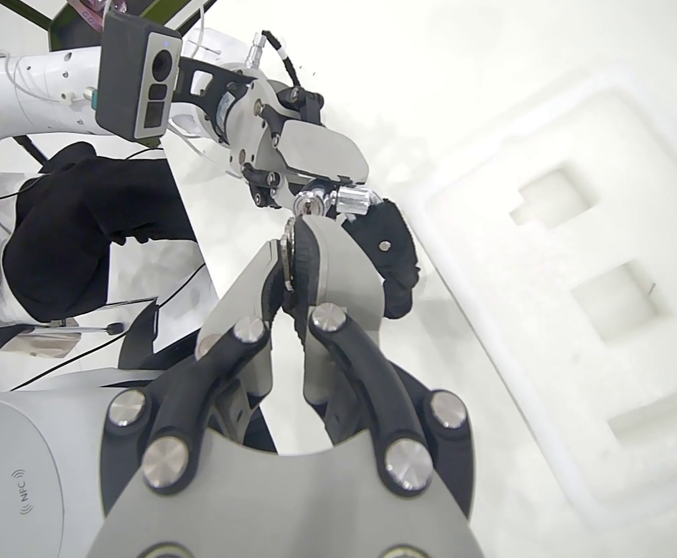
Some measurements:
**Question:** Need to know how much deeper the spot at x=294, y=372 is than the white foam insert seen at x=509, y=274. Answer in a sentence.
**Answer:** The depth gap between the white foam insert seen at x=509, y=274 and the farther spot at x=294, y=372 is 10.9 centimeters.

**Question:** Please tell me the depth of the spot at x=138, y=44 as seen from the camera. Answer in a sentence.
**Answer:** The scene depth at the spot at x=138, y=44 is 14.5 centimeters.

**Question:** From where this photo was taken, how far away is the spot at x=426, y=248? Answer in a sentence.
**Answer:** The depth of the spot at x=426, y=248 is 29.0 centimeters.

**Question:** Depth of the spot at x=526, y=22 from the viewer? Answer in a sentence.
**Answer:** The spot at x=526, y=22 lies at roughly 29.1 centimeters from the camera.

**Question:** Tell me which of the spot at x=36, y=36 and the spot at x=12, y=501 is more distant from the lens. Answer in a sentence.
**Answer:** Of the two, the spot at x=36, y=36 and the spot at x=12, y=501, the farther is the spot at x=36, y=36.

